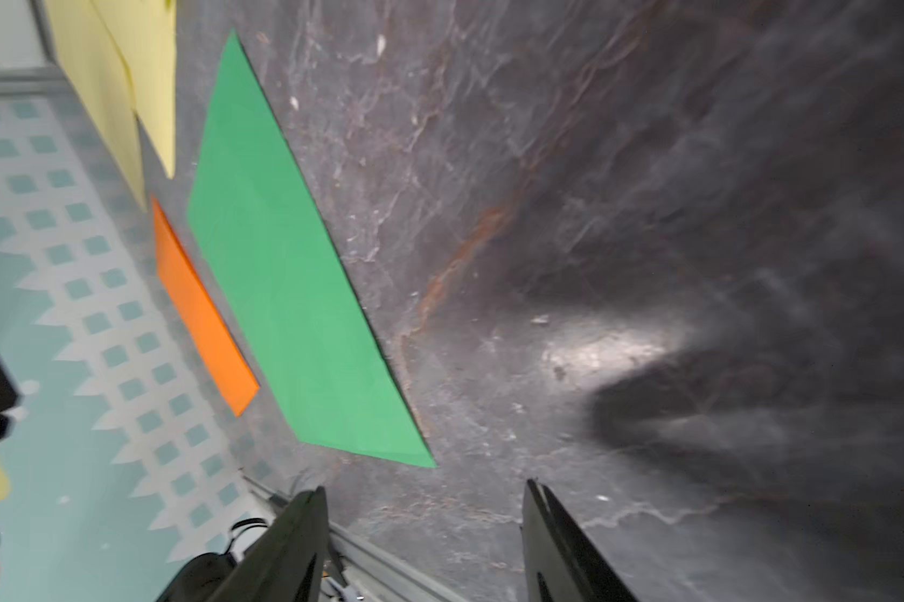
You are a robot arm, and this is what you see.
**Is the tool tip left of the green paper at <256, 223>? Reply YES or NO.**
NO

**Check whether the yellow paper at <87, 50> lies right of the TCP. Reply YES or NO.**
NO

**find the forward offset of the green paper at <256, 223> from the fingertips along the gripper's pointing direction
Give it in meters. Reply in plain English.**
Approximately 0.141 meters.

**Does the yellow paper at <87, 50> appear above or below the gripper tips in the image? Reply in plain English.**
The yellow paper at <87, 50> appears above the gripper tips in the image.

